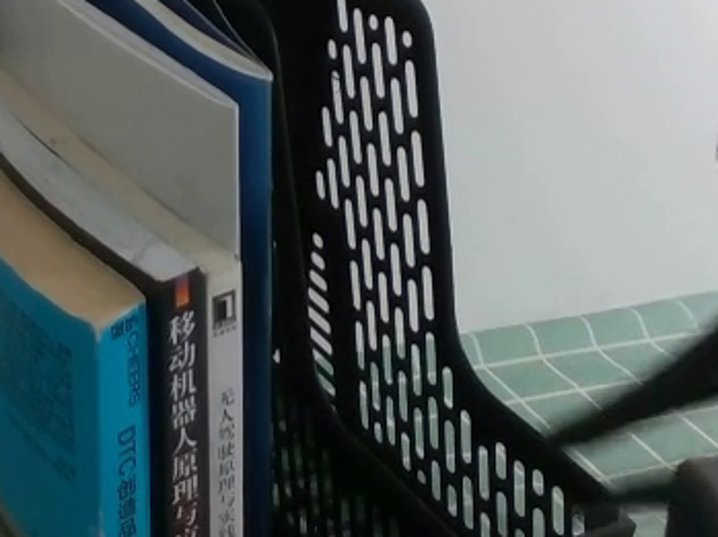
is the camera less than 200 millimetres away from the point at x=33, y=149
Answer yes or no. No
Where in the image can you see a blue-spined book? x=19, y=406
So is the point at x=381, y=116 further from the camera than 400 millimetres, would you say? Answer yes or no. Yes
